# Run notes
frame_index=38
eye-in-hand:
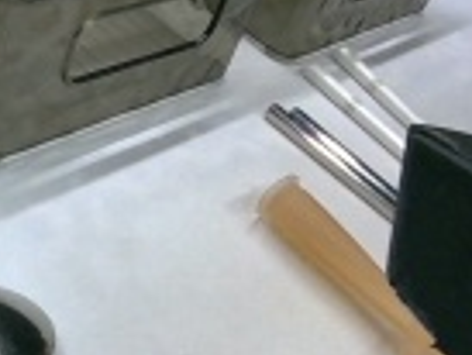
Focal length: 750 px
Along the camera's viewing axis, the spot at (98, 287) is 9.9 inches out.
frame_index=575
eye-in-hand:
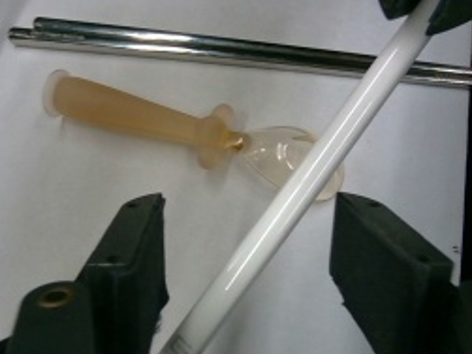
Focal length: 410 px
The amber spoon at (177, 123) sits 6.5 inches from the camera.
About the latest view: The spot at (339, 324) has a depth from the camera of 5.8 inches.
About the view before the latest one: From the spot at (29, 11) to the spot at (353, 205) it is 6.6 inches.
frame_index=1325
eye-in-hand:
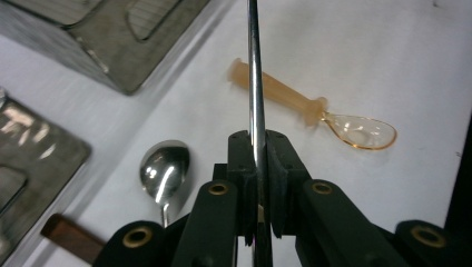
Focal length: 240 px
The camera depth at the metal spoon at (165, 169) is 6.8 inches.
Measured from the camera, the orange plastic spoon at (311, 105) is 7.1 inches away.
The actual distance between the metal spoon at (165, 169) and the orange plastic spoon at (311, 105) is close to 4.6 inches.
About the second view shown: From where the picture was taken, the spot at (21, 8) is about 8.3 inches away.
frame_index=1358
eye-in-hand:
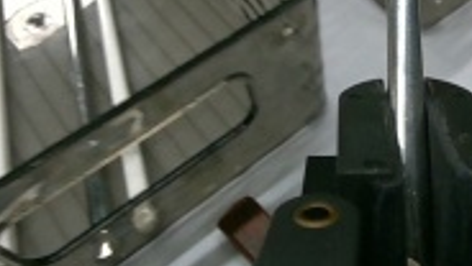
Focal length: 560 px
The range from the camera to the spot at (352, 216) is 2.7 inches.
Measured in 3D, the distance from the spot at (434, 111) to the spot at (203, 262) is 5.4 inches.
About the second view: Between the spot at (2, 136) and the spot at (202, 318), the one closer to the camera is the spot at (202, 318).
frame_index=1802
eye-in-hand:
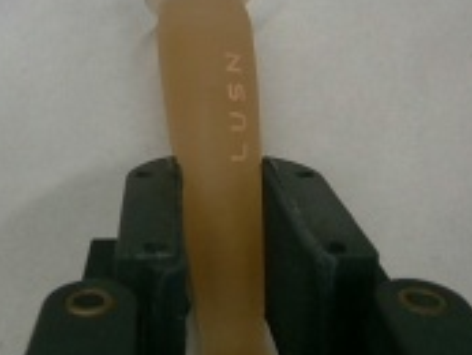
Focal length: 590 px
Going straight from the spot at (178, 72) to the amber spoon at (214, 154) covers 0.6 inches.
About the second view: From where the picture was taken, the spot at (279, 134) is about 6.6 inches away.
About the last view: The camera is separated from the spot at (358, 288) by 2.9 inches.
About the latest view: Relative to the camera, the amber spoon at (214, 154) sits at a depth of 3.6 inches.
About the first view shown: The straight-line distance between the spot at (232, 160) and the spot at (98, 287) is 3.8 inches.
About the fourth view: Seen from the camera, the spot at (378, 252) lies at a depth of 2.9 inches.
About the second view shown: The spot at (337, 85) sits 7.4 inches from the camera.
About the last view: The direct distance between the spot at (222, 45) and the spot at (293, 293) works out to 1.6 inches.
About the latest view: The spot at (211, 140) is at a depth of 3.6 inches.
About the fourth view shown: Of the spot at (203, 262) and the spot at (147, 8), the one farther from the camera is the spot at (147, 8).
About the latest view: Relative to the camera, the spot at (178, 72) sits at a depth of 3.7 inches.
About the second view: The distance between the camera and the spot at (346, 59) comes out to 7.4 inches.
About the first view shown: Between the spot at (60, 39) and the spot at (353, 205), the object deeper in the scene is the spot at (353, 205).
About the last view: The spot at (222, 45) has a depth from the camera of 3.7 inches.
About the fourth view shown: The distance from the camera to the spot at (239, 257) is 8.2 inches.
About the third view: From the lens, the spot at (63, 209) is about 6.9 inches away.
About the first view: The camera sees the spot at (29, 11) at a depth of 9.0 inches.
